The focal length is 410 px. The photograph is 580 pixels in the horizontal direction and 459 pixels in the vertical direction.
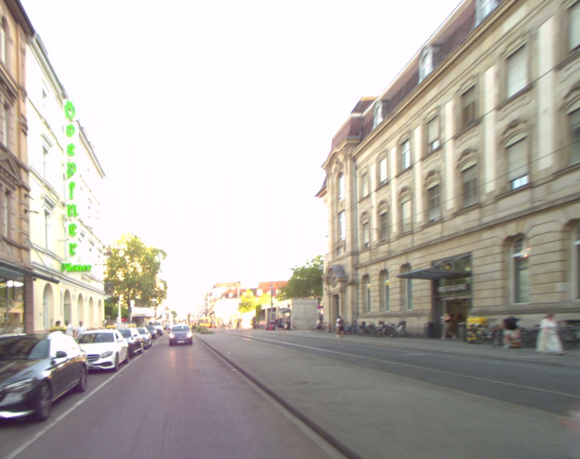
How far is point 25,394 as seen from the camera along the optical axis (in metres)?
5.29

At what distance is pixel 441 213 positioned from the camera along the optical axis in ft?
103

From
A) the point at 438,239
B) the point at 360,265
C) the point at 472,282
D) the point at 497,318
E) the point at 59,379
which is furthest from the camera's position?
the point at 360,265

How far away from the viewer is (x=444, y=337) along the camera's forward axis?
2833cm

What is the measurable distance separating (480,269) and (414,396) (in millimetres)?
20478

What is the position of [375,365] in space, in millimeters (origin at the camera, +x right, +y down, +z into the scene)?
(2702, 4444, 13923)

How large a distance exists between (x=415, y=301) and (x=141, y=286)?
41.6 meters

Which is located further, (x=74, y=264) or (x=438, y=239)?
(x=438, y=239)

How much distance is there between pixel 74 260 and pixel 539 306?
26020 millimetres

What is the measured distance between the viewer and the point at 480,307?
26400mm

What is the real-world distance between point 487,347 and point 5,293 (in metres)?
21.4

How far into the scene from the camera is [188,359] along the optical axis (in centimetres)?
1683

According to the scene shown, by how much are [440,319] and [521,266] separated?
21.7 feet

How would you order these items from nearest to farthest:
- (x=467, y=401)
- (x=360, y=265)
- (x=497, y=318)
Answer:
(x=467, y=401), (x=497, y=318), (x=360, y=265)

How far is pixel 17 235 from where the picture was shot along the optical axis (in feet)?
53.7

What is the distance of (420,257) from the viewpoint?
32.5 meters

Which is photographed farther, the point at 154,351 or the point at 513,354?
the point at 154,351

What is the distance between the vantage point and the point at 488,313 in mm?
25318

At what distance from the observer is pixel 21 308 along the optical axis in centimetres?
1575

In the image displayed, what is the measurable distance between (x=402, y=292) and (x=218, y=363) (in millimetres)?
22152

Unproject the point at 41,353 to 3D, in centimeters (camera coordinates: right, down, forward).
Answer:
(-519, 248, 748)

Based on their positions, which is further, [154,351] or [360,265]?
[360,265]

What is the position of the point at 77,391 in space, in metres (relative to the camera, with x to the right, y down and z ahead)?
(-4.77, 3.54, 8.05)
